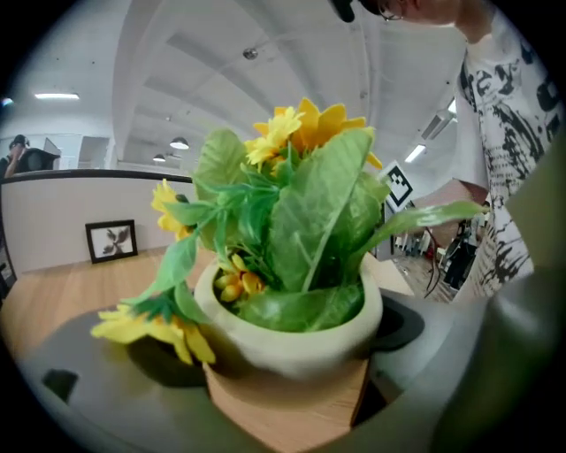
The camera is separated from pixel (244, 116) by 133.8 inches.
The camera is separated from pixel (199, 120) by 124.8 inches.
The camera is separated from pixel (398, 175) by 6.4 inches.
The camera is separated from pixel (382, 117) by 90.3 inches.
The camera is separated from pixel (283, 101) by 112.4 inches.
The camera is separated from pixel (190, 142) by 164.9 inches.
